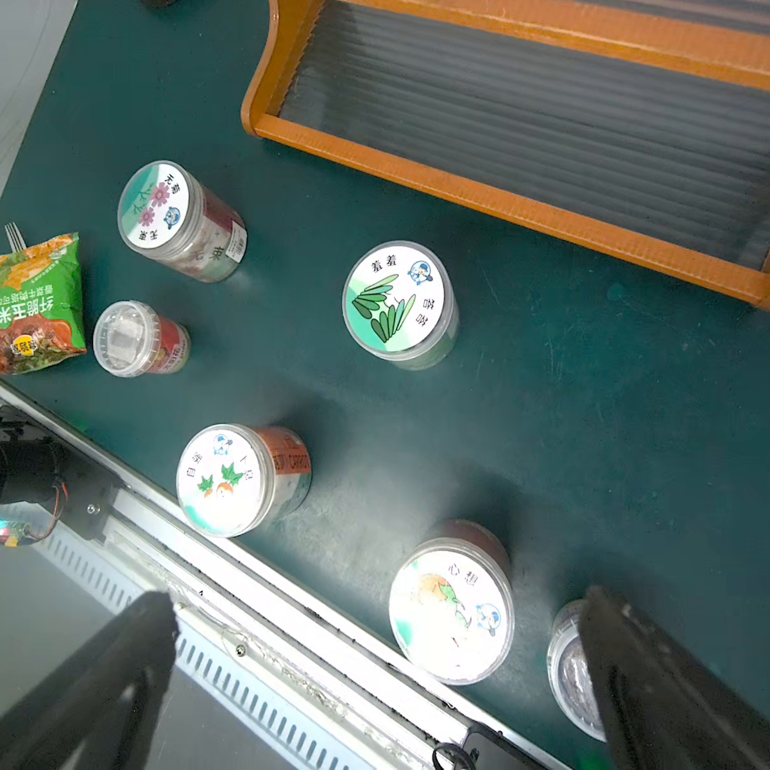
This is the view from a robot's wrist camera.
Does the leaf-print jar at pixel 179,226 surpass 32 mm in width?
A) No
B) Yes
B) Yes
